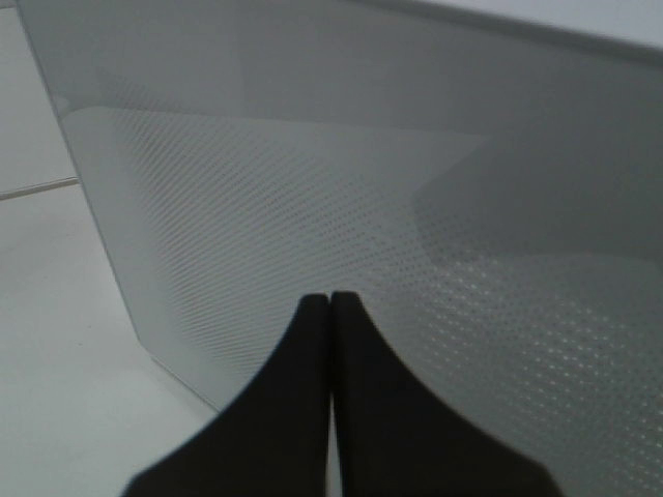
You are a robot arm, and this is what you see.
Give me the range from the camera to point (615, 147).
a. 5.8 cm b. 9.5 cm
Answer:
b. 9.5 cm
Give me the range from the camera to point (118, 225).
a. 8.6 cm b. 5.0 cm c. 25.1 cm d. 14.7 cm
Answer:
c. 25.1 cm
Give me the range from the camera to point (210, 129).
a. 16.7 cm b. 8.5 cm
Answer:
a. 16.7 cm
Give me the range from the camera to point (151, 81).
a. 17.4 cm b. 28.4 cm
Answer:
a. 17.4 cm
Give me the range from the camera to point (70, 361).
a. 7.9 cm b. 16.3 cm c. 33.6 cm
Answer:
c. 33.6 cm
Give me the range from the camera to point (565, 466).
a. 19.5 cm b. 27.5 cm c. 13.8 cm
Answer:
c. 13.8 cm
